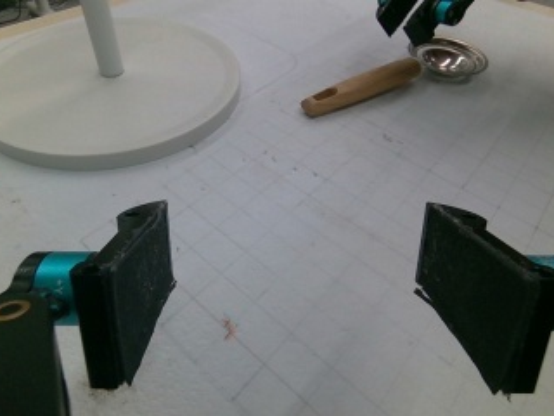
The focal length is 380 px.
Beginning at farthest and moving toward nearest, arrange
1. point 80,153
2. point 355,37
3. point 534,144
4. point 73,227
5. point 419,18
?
point 355,37 > point 534,144 > point 419,18 > point 80,153 > point 73,227

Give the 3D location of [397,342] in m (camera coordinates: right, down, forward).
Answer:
(0.057, 0.064, 0.182)

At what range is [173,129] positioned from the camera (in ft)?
0.841

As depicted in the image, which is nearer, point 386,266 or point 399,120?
point 386,266

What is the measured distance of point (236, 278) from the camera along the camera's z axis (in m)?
0.197

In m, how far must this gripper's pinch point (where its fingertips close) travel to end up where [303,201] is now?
0.124

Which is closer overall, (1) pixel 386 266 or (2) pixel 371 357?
(2) pixel 371 357

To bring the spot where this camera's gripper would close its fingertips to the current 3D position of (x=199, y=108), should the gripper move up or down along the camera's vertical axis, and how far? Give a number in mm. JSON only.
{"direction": "up", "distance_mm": 81}

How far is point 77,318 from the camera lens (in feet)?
0.239

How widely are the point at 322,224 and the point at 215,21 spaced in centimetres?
28.7

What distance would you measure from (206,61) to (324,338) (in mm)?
250

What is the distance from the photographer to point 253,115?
29.3cm

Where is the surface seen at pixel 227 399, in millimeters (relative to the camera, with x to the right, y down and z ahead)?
(-21, 81, 158)

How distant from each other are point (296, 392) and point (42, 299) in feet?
0.415

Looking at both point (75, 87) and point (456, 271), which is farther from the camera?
point (75, 87)

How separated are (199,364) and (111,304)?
111 mm

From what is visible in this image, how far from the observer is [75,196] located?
223 mm

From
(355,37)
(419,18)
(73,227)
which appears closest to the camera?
(73,227)

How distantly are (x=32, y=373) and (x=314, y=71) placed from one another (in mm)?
337

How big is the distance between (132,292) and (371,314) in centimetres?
14.2

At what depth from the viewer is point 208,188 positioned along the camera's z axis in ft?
0.778

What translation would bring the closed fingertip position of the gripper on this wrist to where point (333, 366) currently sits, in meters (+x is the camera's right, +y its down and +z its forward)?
(0.022, 0.065, 0.058)

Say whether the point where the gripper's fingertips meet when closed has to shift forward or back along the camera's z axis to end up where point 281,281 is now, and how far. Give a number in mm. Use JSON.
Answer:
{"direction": "forward", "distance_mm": 84}

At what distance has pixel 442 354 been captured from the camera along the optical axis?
181 mm

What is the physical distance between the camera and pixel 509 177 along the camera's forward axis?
271mm

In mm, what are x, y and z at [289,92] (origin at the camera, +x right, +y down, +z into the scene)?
(11, -97, 319)

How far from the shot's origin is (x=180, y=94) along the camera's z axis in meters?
0.286
